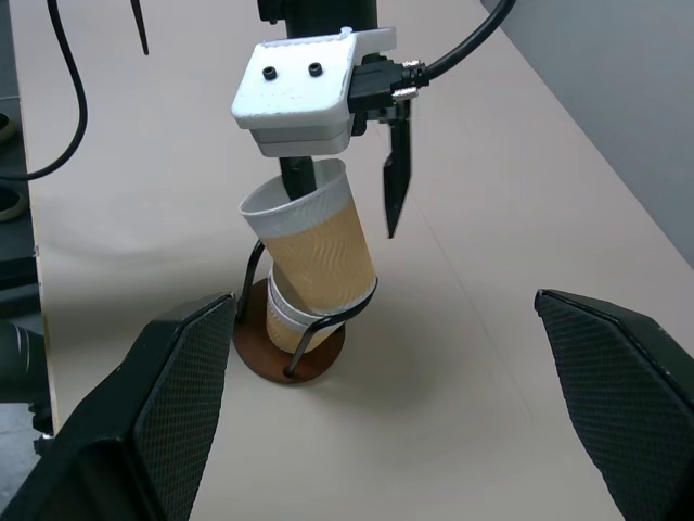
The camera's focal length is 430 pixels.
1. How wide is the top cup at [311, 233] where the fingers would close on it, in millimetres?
60
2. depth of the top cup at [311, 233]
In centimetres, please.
25.6
